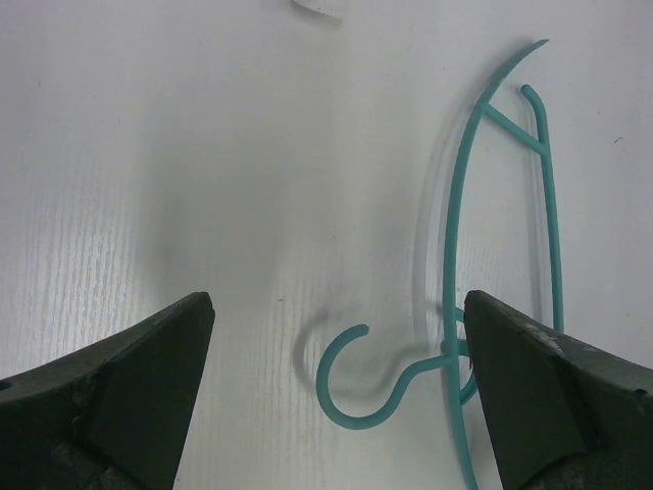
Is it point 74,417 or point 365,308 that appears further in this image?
point 365,308

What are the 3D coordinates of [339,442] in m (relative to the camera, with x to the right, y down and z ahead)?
(0.008, 0.117, 0.259)

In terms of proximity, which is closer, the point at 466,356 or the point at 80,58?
the point at 80,58

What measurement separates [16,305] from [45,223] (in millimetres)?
40

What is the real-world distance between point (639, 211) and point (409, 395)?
23.6cm

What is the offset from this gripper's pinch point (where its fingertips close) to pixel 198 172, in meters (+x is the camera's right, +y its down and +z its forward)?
(-0.069, -0.057, 0.080)

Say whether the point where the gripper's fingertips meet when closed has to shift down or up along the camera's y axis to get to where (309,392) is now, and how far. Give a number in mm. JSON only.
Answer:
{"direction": "down", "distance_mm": 65}

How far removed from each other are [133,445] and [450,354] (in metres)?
0.220

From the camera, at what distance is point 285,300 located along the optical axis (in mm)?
246

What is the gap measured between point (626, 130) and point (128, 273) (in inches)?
14.15

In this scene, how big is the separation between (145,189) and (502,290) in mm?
229

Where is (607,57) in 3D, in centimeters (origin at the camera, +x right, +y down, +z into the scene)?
(20.9, -13.9, 31.8)

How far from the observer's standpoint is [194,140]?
0.228 metres

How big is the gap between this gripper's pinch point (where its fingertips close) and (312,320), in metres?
0.106

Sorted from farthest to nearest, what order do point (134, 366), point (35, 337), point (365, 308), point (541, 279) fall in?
point (541, 279) > point (365, 308) > point (35, 337) > point (134, 366)

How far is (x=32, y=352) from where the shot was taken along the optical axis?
8.20 inches

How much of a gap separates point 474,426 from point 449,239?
5.04 inches

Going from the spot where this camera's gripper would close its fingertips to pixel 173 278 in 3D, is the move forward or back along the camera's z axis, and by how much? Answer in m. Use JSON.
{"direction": "forward", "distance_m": 0.078}

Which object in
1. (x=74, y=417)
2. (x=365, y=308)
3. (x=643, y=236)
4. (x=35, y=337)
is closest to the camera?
(x=74, y=417)

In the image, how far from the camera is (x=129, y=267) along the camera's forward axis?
0.220m

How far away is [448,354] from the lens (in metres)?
0.276

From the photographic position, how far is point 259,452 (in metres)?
0.245

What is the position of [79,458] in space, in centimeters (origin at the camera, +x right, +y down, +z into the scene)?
(-4.2, 3.6, 7.5)

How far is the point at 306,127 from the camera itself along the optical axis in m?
0.247

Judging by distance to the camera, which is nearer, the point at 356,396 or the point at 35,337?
the point at 35,337

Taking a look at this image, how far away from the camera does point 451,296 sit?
10.79 inches

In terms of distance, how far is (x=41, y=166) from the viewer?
20.7 centimetres
